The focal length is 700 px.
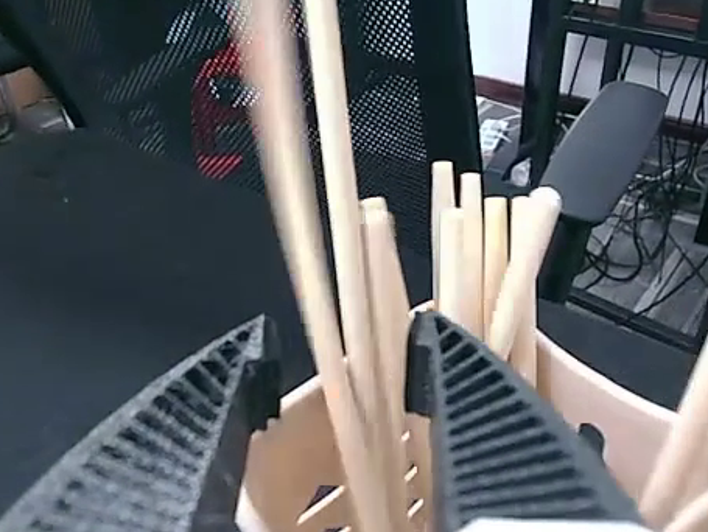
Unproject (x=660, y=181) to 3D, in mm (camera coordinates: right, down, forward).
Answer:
(731, -204, 1706)

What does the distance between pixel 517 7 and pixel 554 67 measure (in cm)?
90.2

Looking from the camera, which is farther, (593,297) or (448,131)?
(593,297)

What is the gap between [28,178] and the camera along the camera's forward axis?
1.730ft

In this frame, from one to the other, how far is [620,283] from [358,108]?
1180 mm

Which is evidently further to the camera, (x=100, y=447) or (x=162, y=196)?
(x=162, y=196)

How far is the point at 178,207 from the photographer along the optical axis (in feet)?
1.595

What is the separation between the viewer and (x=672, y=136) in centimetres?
165.6

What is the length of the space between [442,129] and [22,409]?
0.909 ft

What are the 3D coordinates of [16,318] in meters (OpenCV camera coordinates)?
(-0.196, 0.030, 0.408)

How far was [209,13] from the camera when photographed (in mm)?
416

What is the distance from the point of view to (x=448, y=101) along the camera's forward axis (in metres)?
0.403

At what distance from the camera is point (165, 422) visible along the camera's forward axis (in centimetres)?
9.8

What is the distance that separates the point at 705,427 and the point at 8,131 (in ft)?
7.770

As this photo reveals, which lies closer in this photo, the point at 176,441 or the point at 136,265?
the point at 176,441

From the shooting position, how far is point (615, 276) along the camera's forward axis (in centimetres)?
150.2

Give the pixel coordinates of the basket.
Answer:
(285, 465)

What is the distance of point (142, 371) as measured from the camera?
371 mm
